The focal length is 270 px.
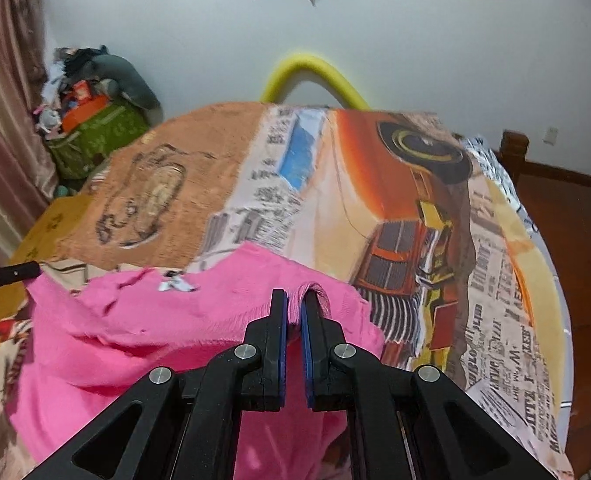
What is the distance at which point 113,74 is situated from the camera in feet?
3.084

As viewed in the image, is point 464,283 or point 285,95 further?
point 285,95

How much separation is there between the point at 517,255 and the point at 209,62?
134.5cm

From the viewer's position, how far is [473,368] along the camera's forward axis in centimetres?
13.5

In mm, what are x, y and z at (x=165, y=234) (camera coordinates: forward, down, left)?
(338, -7, 177)

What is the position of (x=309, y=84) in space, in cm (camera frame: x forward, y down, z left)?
(104.1, -68.1, -6.4)

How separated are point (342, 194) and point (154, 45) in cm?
136.3

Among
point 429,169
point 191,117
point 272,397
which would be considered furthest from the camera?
point 191,117

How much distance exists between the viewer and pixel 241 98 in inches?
45.73

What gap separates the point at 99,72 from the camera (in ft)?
2.915

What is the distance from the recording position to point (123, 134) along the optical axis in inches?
45.59

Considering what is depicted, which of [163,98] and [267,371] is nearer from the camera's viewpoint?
[267,371]

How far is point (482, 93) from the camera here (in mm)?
834

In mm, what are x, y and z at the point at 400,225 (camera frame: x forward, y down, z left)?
(281, -16, -116)

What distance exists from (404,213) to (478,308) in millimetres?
140

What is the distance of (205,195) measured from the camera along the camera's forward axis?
0.365 metres

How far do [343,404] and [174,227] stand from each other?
13.13 inches

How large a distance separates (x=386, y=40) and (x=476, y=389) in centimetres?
114.7

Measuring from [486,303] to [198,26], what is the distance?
4.531 ft

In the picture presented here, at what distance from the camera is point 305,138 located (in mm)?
408

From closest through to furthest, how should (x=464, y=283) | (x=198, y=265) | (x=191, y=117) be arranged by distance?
(x=464, y=283), (x=198, y=265), (x=191, y=117)

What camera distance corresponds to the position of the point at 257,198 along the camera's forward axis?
1.046 ft

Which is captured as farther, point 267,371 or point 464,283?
point 464,283
